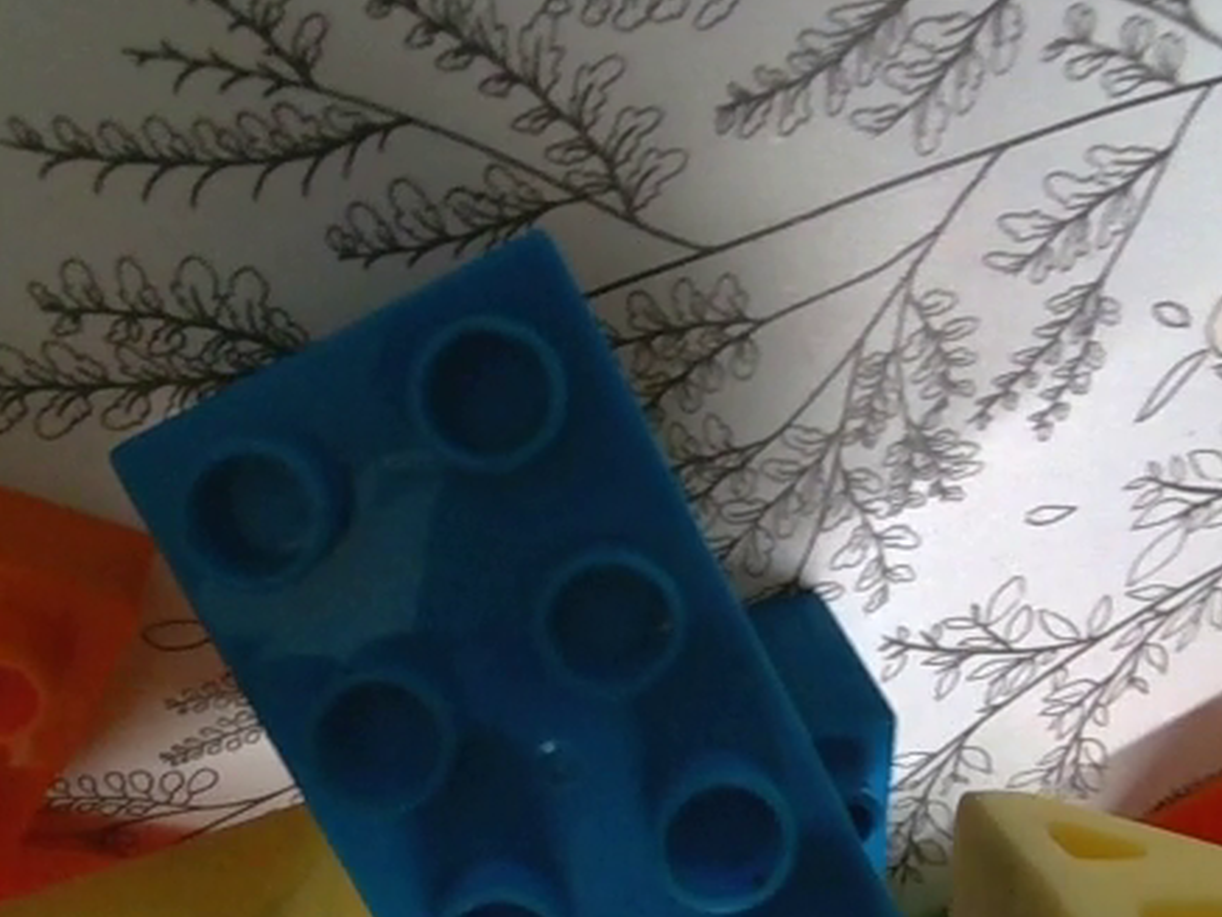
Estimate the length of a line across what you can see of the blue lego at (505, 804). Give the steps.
True size ~ 3.1 cm
Edge pixels: (360, 889), (766, 654)
Apparent size = sqrt((766 - 360)**2 + (889 - 654)**2) = 469 px
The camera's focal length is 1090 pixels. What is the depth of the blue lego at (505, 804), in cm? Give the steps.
Depth = focal length * true size / apparent size = 1090 * 3.1 / 469 = 7.2 cm
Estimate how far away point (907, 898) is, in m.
0.14
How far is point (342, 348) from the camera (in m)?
0.07
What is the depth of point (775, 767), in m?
0.07
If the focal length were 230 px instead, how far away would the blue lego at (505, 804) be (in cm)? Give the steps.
Depth = focal length * true size / apparent size = 230 * 3.1 / 469 = 1.5 cm
